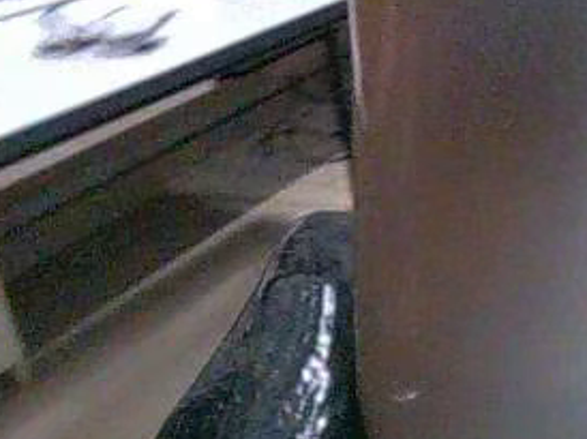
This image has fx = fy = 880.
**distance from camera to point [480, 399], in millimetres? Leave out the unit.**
57

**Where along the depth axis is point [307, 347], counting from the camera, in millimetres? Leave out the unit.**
68

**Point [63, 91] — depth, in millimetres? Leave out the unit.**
641

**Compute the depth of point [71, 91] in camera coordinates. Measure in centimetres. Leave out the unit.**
64.3

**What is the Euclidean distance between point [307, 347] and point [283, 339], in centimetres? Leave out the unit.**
0.2

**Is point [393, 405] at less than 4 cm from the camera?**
no

